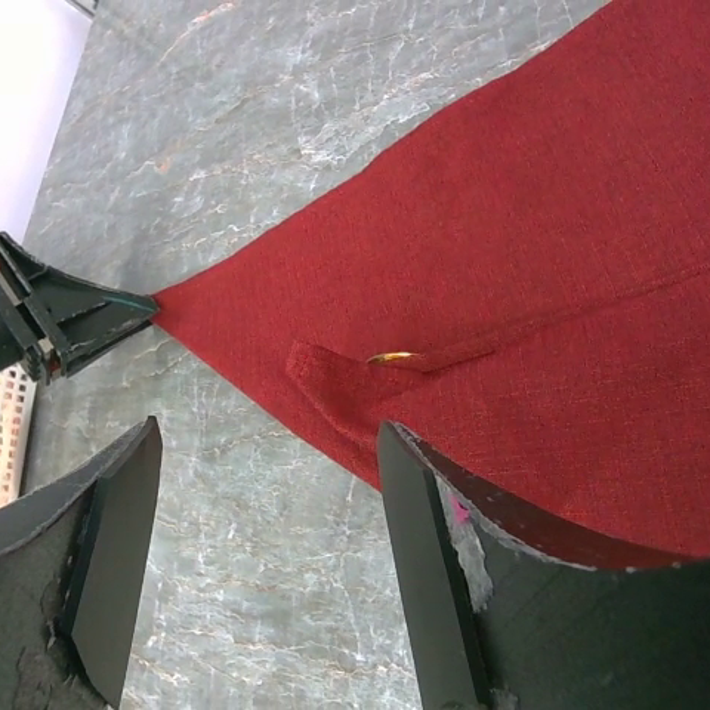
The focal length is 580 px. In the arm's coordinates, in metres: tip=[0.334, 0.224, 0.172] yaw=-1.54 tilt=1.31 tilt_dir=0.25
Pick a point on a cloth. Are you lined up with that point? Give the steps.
Cloth: at (548, 243)
Going straight down, the gripper lands at: (495, 494)
Offset right in the image ≈ 0.043 m
Offset up in the image ≈ 0.111 m
Image right, in the arm's axes = (cos(yaw), sin(yaw)) = (cos(-1.54), sin(-1.54)) = (0.031, -1.000)
Image up, in the arm's axes = (-sin(yaw), cos(yaw)) = (1.000, 0.031)
Move = offset right × image right + offset up × image up = 0.043 × (0.031, -1.000) + 0.111 × (1.000, 0.031) = (0.112, -0.040) m
New position = tip + move = (0.334, 0.224) + (0.112, -0.040) = (0.446, 0.184) m
Length of the move = √(0.112² + (-0.040)²) = 0.119 m
Lined up (within 0.02 m)? 0.119 ≥ 0.02, so no
